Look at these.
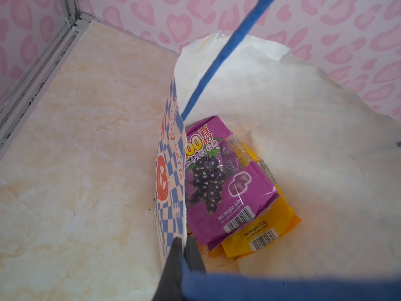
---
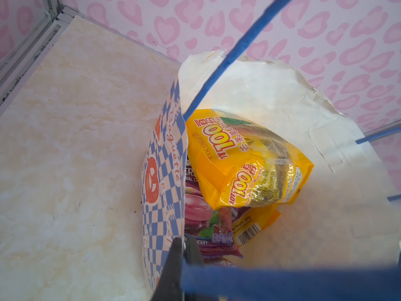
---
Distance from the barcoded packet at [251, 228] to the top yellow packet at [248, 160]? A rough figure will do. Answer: 0.15 meters
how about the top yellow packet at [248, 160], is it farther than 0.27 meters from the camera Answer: no
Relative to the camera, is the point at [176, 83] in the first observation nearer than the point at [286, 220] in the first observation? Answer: yes
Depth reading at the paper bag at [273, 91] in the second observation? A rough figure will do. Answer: 0.24 meters
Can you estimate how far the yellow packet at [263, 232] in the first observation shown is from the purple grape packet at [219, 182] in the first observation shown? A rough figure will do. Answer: 0.10 meters
